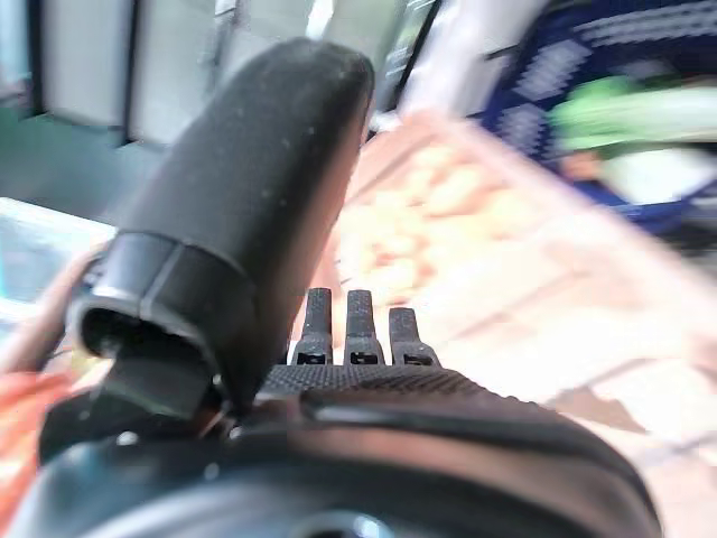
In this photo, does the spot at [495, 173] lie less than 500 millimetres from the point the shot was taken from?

yes

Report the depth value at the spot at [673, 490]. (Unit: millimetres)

231 millimetres

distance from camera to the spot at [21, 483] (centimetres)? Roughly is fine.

23 centimetres

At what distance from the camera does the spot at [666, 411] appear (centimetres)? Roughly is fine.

25 centimetres

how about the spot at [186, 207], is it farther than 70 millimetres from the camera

no

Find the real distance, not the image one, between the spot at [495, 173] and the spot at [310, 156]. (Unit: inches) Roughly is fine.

17 inches

